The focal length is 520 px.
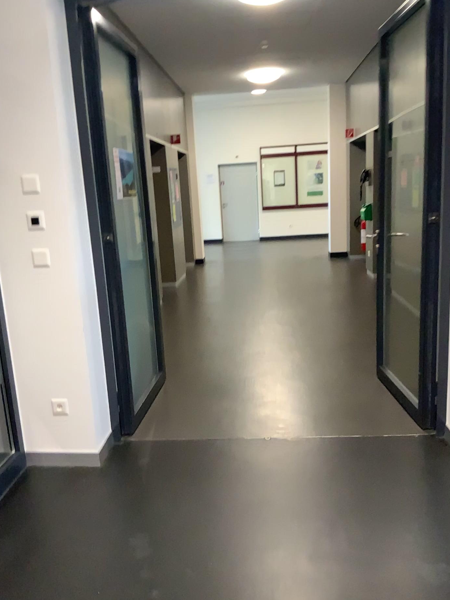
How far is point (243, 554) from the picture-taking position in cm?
208

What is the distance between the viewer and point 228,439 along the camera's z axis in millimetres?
3056

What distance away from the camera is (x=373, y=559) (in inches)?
79.6

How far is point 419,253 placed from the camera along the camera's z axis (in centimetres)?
306

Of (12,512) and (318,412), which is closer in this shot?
(12,512)

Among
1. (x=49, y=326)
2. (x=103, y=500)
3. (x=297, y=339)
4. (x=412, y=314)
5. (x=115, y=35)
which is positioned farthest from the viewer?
(x=297, y=339)

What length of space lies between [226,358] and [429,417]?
6.19ft

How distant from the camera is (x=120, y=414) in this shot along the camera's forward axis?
3131 millimetres

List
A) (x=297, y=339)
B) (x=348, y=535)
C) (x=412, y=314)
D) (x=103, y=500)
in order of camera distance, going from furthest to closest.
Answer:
1. (x=297, y=339)
2. (x=412, y=314)
3. (x=103, y=500)
4. (x=348, y=535)

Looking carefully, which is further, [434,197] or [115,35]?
[115,35]

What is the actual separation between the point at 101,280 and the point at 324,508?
5.32 feet

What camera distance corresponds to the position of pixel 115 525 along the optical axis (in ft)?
7.62

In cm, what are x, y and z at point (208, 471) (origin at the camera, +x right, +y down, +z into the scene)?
(-8, 89, 271)

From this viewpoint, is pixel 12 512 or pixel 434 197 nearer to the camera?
pixel 12 512

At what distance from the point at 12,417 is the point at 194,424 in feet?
3.49

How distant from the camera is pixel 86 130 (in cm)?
273

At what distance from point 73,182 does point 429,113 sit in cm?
187

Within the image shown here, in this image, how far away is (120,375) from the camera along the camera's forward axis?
3073 millimetres

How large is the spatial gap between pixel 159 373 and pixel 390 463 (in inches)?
76.7

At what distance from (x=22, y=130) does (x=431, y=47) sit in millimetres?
2072

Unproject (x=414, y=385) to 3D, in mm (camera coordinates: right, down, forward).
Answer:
(1180, 533, 3257)

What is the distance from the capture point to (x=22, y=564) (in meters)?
2.12

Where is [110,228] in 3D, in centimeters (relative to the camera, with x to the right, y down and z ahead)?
(-64, -40, 291)
